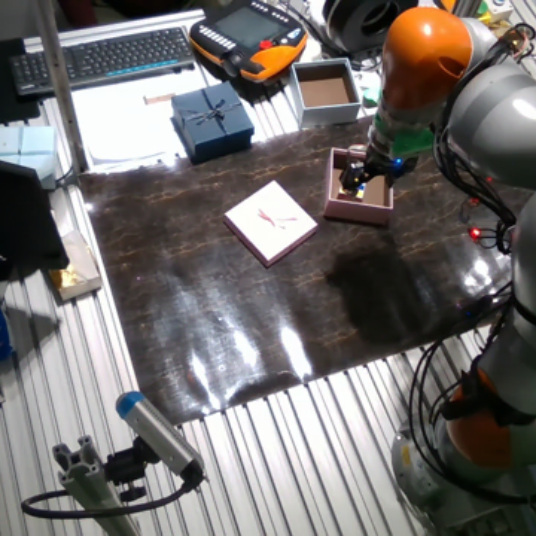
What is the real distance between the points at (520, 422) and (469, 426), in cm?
7.1
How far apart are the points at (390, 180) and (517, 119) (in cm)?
52.4
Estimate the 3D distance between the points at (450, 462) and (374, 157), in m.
0.533
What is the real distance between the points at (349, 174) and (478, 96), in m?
0.406
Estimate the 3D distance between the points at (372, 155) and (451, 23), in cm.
29.9
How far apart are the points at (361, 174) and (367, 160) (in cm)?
4.3
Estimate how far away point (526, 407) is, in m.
0.894
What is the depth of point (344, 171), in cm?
125.8
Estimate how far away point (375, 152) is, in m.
1.195
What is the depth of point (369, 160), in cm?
122.2
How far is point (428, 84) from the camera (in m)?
0.981
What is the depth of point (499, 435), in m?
0.926
